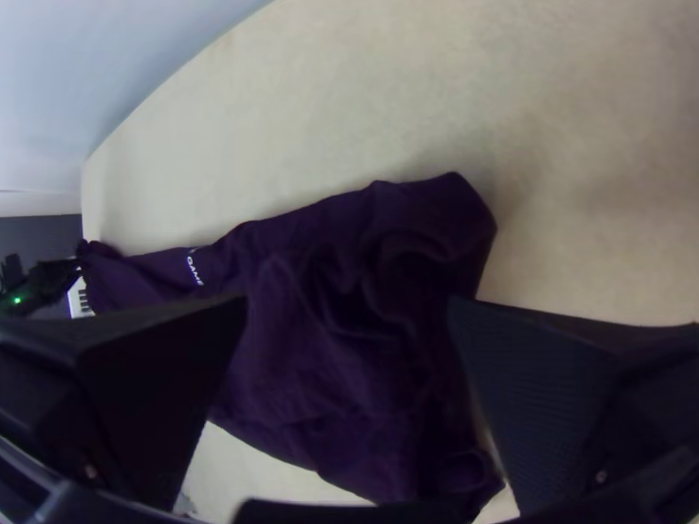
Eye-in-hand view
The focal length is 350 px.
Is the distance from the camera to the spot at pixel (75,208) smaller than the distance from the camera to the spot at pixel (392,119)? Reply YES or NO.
NO.

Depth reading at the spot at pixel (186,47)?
30.2 centimetres.

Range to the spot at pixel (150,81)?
35.3 centimetres.

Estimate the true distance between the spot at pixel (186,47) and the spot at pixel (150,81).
9.4 centimetres.

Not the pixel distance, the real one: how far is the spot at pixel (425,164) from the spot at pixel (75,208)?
155.4 centimetres.

